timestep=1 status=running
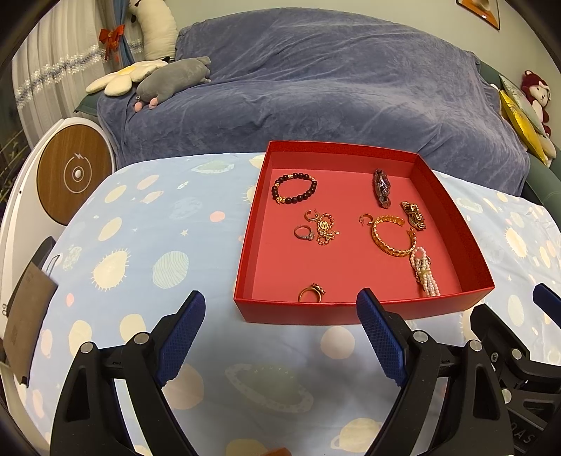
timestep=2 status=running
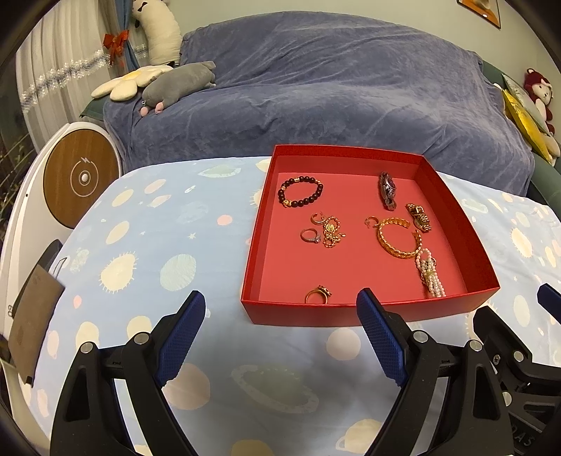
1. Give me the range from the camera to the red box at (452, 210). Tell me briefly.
Close to 212 mm.
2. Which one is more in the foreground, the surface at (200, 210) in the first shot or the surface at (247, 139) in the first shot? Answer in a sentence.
It looks like the surface at (200, 210) in the first shot is nearer.
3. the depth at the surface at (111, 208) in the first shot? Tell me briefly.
Around 298 mm.
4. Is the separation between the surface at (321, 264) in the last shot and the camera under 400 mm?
Yes
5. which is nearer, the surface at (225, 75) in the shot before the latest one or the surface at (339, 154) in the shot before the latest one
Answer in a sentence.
I'd say the surface at (339, 154) in the shot before the latest one.
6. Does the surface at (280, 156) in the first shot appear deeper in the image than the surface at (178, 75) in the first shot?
No
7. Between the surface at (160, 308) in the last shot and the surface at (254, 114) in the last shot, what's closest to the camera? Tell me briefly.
The surface at (160, 308) in the last shot, it seems.
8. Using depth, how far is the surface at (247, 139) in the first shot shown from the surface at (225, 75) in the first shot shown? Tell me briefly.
580 mm or so.
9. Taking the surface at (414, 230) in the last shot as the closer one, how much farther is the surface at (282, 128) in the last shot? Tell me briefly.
Estimated 472 mm.
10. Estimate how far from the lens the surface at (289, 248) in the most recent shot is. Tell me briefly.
Roughly 236 mm.
